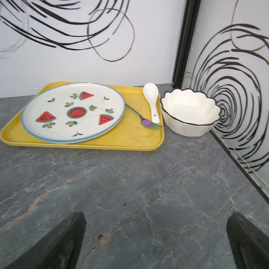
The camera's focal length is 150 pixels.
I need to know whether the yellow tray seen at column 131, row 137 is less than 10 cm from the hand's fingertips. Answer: no
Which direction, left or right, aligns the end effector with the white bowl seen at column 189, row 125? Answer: right
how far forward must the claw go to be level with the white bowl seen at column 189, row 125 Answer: about 213 mm
